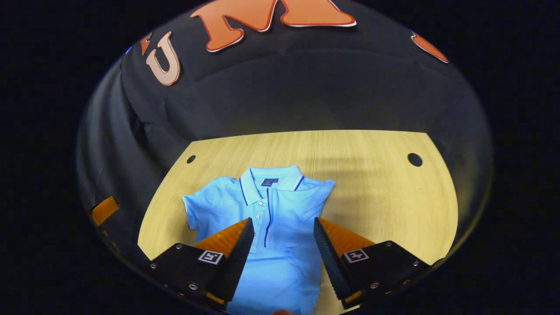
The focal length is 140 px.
Report the depth value at point [271, 205].
1) 28.3 cm
2) 17.4 cm
3) 46.0 cm
4) 10.7 cm
=> 1) 28.3 cm
Report the depth value at point [392, 210].
1) 28.9 cm
2) 41.9 cm
3) 19.9 cm
=> 3) 19.9 cm
how far away is point [244, 131] from point [326, 176]
1) 36.1 cm
2) 59.1 cm
3) 22.1 cm
=> 1) 36.1 cm
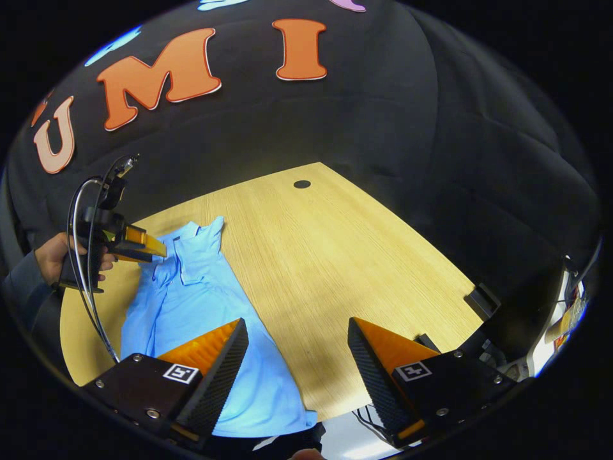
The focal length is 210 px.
Report the depth value at point [428, 333].
1) 21.8 cm
2) 2.1 cm
3) 4.6 cm
4) 10.0 cm
=> 1) 21.8 cm
Report the depth value at point [395, 128].
1) 6.7 cm
2) 27.9 cm
3) 13.7 cm
4) 57.2 cm
=> 4) 57.2 cm
how far away is point [435, 344] from point [341, 186]
1) 49.4 cm
2) 26.5 cm
=> 1) 49.4 cm
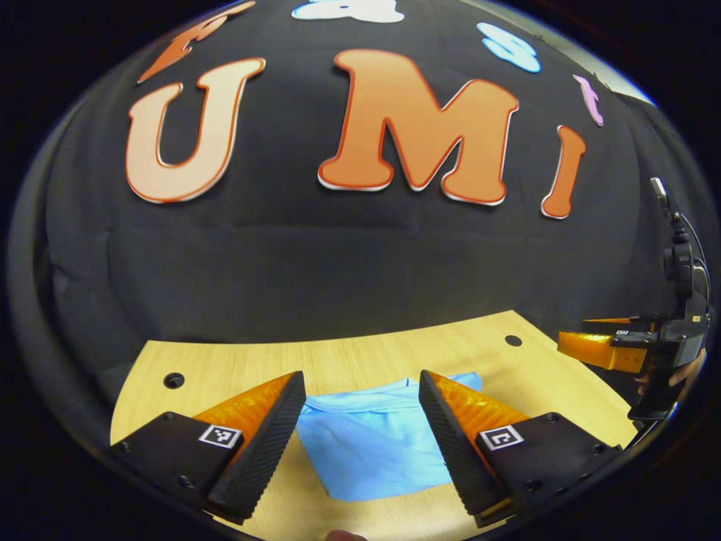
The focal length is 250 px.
Report the depth value at point [205, 175].
1) 18.5 cm
2) 30.4 cm
=> 2) 30.4 cm
Report the depth value at point [405, 421].
1) 57.9 cm
2) 32.1 cm
3) 17.7 cm
=> 2) 32.1 cm
how far away is point [205, 175] from point [318, 448]
1) 25.2 cm
2) 110.7 cm
3) 12.0 cm
4) 52.8 cm
=> 4) 52.8 cm
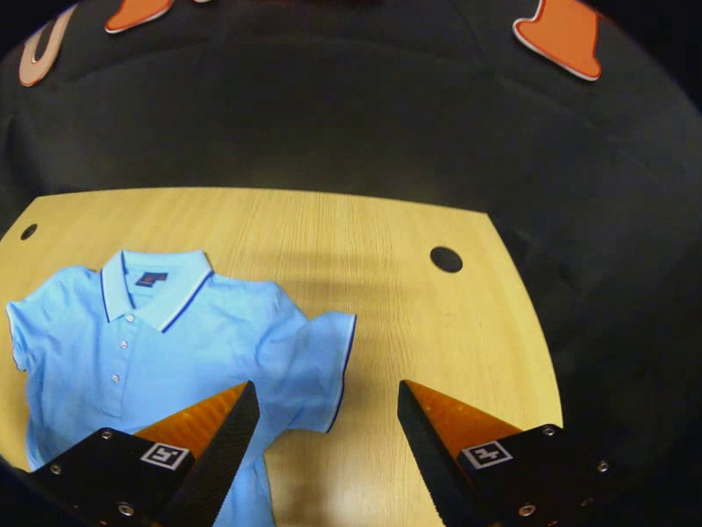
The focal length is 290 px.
Report the depth value at point [538, 232].
1) 44.6 cm
2) 75.4 cm
=> 1) 44.6 cm
Report the depth value at point [305, 480].
1) 25.5 cm
2) 16.5 cm
3) 60.5 cm
4) 39.3 cm
=> 2) 16.5 cm
how far away is point [391, 387] from point [538, 232]
1) 26.6 cm
2) 42.8 cm
=> 2) 42.8 cm
